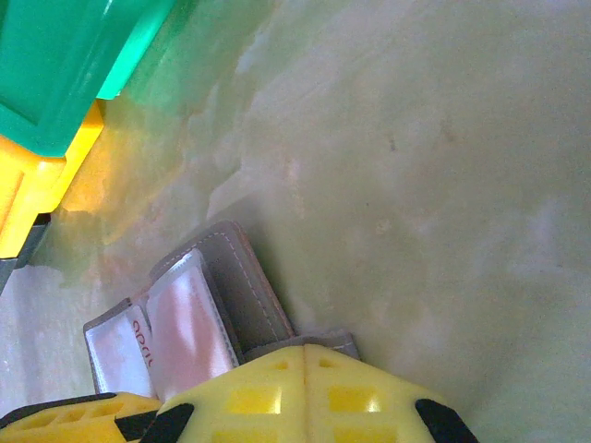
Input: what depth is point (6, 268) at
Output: 233 millimetres
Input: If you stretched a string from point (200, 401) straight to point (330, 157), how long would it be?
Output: 59 millimetres
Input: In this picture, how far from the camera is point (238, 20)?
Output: 104 millimetres
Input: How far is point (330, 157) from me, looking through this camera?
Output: 88 millimetres
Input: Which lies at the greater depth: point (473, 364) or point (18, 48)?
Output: point (18, 48)
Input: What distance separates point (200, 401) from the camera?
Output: 64 millimetres
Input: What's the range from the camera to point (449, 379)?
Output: 73 millimetres
